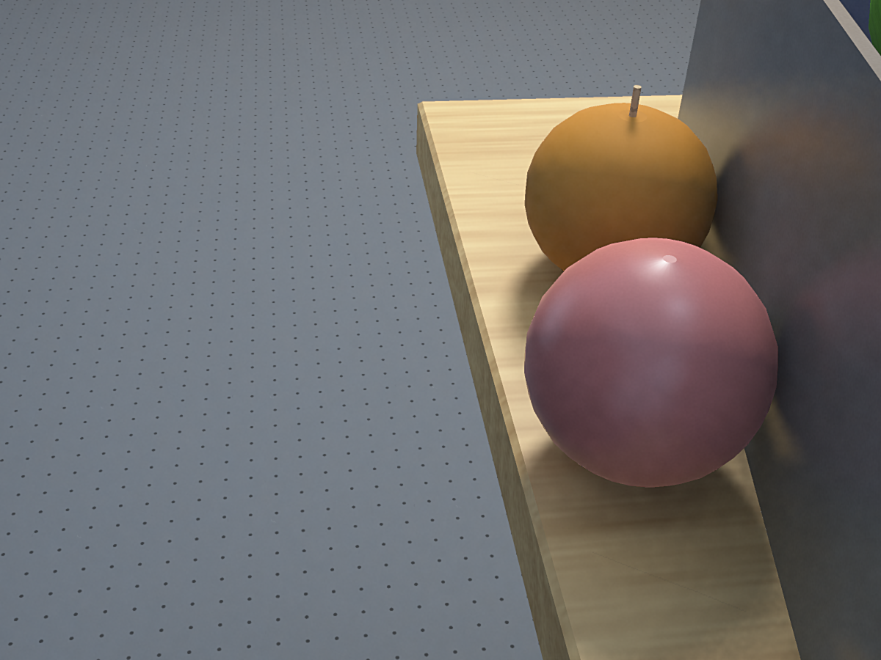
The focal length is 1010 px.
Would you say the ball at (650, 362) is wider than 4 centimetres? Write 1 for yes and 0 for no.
1
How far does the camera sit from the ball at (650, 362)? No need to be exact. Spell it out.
twenty-four centimetres
